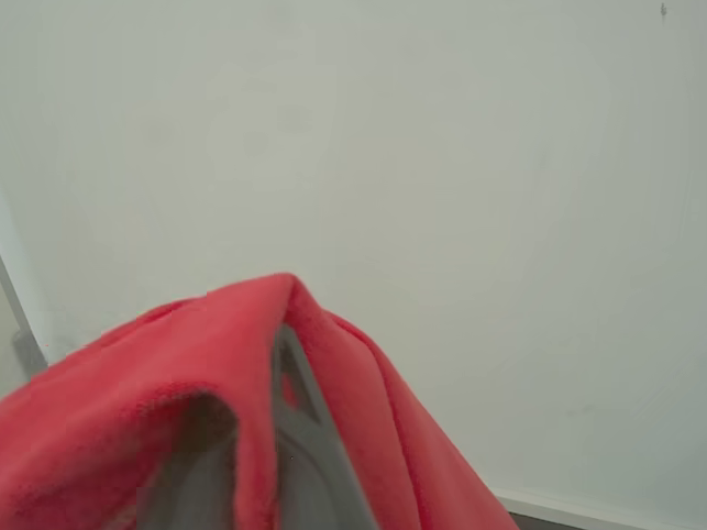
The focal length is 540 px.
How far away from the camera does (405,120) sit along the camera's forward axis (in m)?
0.543

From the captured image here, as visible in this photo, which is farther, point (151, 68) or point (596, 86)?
point (151, 68)

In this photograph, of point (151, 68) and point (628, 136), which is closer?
point (628, 136)

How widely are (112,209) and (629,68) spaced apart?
644 millimetres

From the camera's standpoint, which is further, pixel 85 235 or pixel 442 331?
pixel 85 235

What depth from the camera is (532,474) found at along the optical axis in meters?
0.631

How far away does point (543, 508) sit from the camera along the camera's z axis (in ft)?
2.084

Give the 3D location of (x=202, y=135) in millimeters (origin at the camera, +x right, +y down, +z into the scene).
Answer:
(-184, -158, 643)

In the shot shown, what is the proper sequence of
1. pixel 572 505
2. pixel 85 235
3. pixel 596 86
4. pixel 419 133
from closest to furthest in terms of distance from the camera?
pixel 596 86, pixel 419 133, pixel 572 505, pixel 85 235

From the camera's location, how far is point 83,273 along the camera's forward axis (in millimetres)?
835

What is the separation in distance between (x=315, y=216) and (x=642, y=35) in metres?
0.338

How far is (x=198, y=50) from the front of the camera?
1.970 feet

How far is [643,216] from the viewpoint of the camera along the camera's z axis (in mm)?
494

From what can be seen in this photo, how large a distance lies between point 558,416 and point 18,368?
0.830 meters

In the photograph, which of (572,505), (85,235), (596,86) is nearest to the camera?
(596,86)

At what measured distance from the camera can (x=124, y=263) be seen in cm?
78.4

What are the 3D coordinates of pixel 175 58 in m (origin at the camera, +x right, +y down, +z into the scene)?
(-0.207, -0.240, 0.616)

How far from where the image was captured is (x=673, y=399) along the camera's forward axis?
53.6 cm

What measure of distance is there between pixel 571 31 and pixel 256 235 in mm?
385

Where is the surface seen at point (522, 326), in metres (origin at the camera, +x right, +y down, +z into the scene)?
(0.173, 0.064, 0.571)

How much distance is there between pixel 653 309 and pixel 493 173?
192 mm

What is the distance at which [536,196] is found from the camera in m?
0.521

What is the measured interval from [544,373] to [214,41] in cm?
50.5
